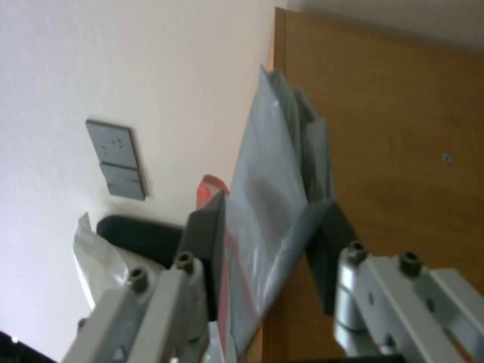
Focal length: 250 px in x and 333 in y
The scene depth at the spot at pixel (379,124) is nine inches.
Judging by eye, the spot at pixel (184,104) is seventeen inches from the camera.
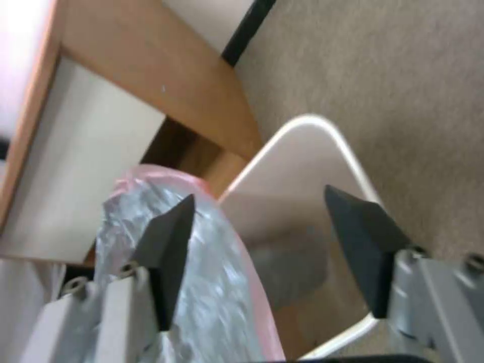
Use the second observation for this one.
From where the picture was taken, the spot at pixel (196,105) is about nineteen inches away.
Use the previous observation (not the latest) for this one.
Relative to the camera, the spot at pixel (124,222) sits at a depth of twenty-seven inches.
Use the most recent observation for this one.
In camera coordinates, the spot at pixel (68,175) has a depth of sixteen inches.
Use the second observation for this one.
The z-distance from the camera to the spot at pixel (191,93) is nineteen inches.
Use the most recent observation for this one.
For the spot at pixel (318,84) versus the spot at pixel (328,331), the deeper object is the spot at pixel (318,84).
